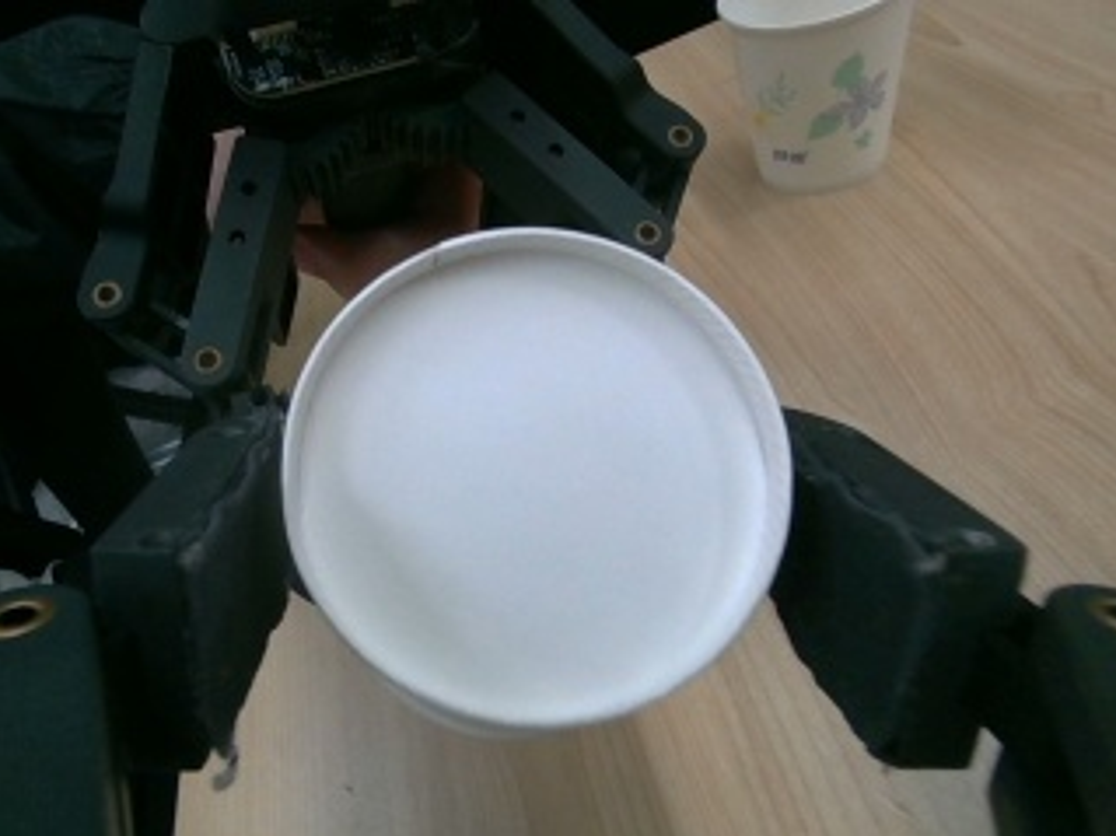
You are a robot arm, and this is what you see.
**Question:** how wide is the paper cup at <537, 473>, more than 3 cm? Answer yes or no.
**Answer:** yes

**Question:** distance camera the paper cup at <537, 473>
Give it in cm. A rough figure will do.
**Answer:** 8

